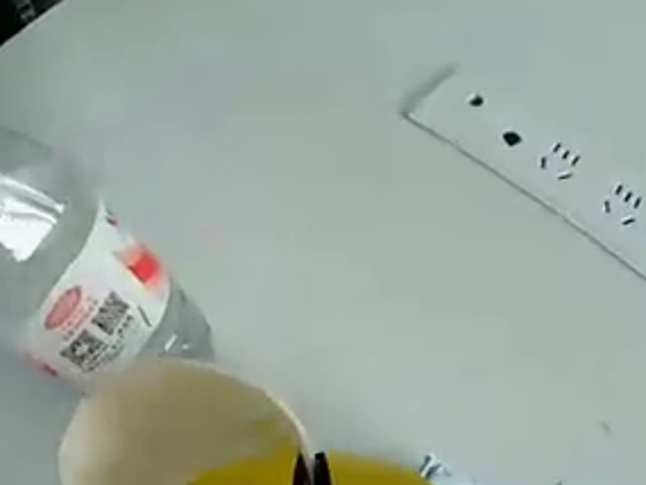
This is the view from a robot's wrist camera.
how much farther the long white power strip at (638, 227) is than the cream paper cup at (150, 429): 9.5 centimeters
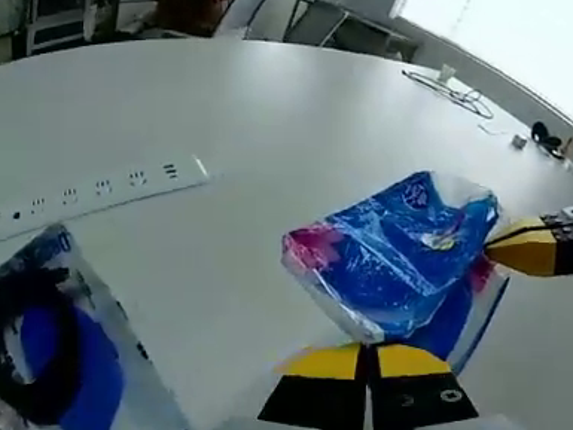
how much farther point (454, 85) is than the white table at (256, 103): 76.5 centimeters
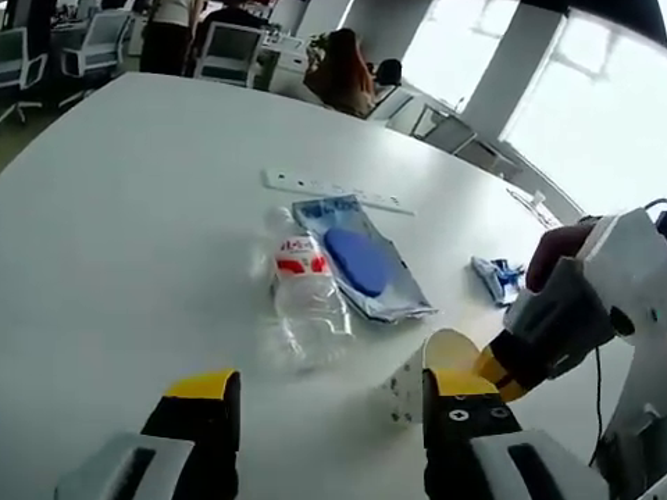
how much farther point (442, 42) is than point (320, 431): 290.2 centimeters
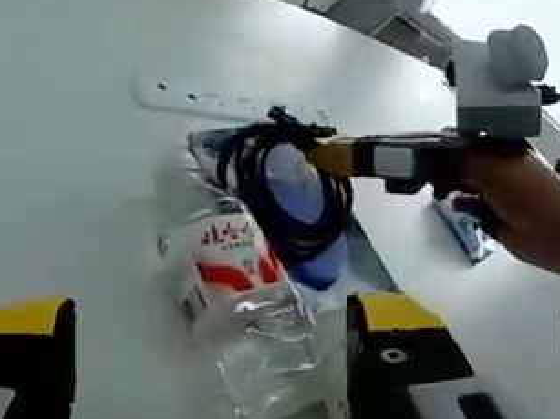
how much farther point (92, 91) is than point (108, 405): 14.5 centimeters
